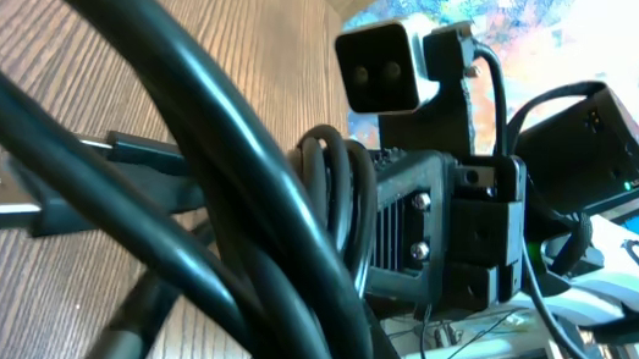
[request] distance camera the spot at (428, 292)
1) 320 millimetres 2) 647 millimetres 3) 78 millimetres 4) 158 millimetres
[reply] 4
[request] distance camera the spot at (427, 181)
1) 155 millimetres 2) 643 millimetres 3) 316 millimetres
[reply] 1
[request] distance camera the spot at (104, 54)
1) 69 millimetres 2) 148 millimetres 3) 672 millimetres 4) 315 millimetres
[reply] 4
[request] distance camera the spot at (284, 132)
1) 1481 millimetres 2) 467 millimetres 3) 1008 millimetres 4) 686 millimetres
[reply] 2
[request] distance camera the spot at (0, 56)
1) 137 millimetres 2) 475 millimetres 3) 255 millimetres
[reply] 3
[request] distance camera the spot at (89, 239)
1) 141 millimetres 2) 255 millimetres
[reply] 2
